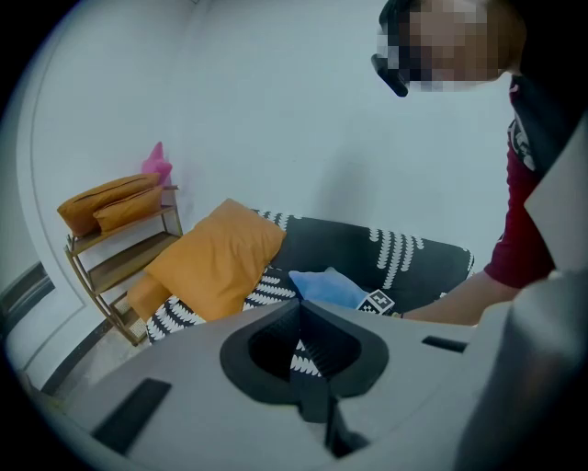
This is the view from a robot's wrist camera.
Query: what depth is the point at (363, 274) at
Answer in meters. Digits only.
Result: 0.629
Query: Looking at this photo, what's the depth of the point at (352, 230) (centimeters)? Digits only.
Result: 63.8
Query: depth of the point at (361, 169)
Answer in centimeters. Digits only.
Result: 55.9
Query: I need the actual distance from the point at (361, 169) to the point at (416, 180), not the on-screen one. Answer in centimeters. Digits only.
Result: 27.8
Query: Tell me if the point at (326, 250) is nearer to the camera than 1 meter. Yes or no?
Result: yes
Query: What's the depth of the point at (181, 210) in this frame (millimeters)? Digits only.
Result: 926
